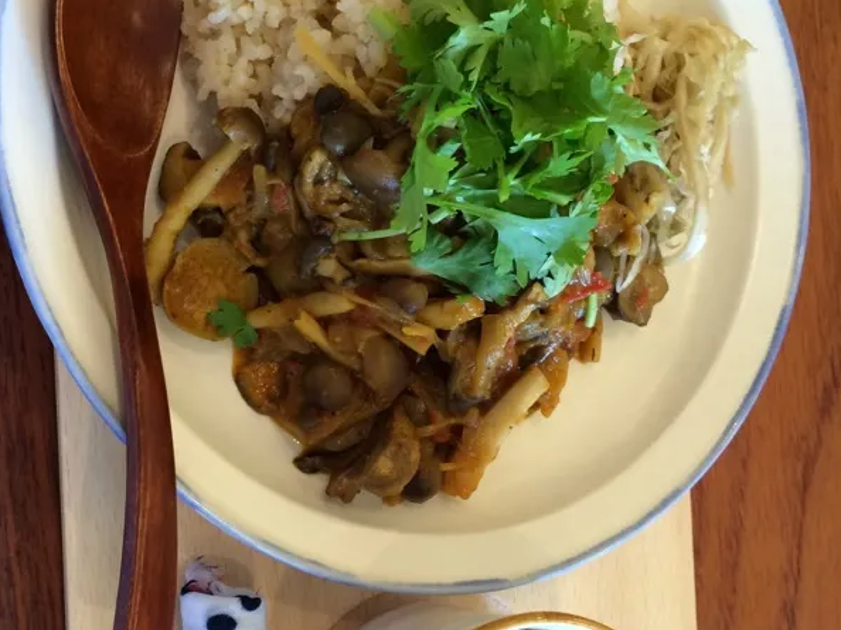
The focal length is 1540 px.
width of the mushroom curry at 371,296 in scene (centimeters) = 9.5
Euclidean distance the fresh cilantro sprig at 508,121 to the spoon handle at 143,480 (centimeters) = 12.7
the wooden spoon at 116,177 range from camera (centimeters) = 38.4
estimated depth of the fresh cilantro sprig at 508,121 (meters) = 0.383
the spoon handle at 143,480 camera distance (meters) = 0.370
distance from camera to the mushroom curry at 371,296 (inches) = 16.2
